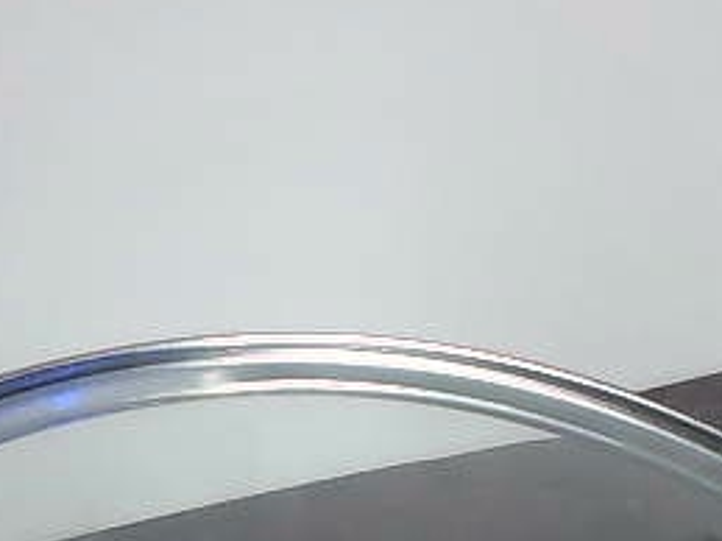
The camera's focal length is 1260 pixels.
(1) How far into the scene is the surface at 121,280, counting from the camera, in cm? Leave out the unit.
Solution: 87.5
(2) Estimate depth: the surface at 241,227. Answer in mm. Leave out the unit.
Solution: 892
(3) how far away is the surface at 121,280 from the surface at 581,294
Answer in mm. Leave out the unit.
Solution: 370
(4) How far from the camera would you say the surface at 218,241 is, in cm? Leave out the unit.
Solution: 89.1
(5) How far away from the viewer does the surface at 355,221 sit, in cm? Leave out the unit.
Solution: 92.4
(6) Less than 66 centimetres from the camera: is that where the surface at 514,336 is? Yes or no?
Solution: No
